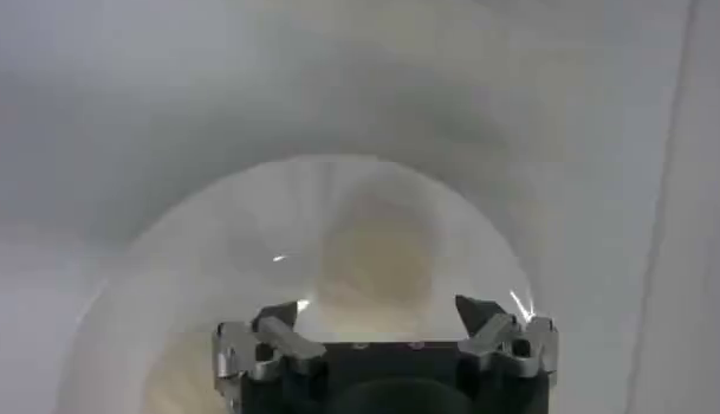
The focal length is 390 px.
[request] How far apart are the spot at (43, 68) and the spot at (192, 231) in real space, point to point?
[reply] roughly 119 millimetres
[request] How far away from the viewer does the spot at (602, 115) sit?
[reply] 319 millimetres or so.
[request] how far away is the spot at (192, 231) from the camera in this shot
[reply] About 231 millimetres.
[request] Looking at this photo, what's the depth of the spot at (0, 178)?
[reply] Roughly 208 millimetres.
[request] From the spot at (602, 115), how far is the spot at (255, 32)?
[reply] Close to 279 millimetres.
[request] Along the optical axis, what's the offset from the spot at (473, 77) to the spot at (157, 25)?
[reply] Estimated -57 millimetres.
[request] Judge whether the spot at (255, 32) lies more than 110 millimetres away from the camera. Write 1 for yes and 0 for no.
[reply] 1
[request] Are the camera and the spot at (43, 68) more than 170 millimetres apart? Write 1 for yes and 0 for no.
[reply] 1
